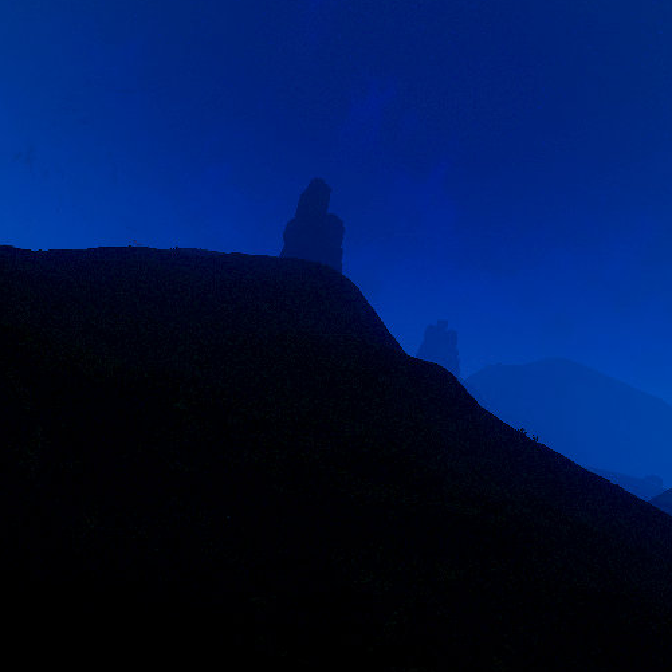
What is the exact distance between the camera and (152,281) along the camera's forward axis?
33.0 meters

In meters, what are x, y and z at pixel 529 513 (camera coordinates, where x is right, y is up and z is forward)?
(9.14, -8.38, 20.26)

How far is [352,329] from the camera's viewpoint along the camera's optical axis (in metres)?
39.7

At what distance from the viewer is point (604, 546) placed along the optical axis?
20585mm

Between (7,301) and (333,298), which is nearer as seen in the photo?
(7,301)

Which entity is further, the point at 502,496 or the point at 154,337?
the point at 154,337

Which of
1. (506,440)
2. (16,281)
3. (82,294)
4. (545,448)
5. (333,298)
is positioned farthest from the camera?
(333,298)

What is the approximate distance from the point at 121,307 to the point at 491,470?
24.9 meters

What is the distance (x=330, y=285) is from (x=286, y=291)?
659 cm

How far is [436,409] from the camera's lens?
90.9ft

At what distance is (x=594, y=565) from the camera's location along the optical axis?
59.4 ft

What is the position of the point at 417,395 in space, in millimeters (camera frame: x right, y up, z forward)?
(5182, -3743, 27159)

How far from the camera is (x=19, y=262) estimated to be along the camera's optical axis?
2762 cm

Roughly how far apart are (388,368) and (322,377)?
568 centimetres

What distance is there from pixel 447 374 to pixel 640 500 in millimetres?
15772

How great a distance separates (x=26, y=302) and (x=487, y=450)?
2793cm

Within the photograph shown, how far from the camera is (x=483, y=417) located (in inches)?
1222

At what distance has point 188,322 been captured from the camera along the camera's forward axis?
2746 centimetres

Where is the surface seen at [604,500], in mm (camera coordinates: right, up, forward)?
(17613, -10839, 28201)

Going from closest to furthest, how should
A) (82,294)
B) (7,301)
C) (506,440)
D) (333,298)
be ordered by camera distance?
(7,301) → (82,294) → (506,440) → (333,298)

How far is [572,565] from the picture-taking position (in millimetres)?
16745

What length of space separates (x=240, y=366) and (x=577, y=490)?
22.8m

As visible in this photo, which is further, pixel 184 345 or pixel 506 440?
pixel 506 440
